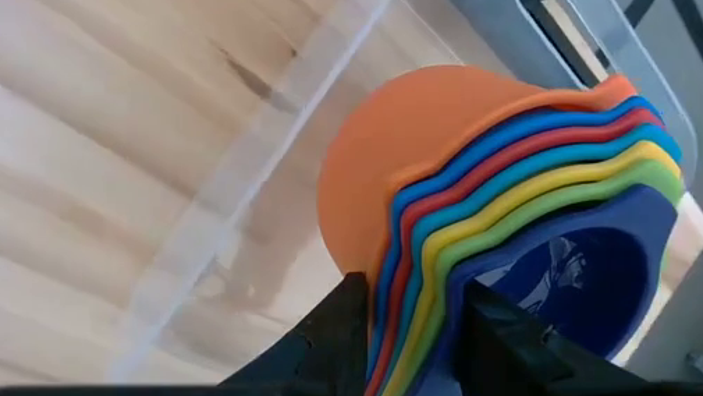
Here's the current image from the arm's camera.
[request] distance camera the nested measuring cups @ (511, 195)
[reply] It's 92 mm away.
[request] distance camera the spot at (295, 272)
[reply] It's 208 mm away.
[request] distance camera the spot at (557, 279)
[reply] It's 119 mm away.
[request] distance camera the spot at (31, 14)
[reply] It's 151 mm away.
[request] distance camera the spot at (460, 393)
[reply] It's 93 mm away.
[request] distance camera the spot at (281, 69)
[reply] It's 186 mm away.
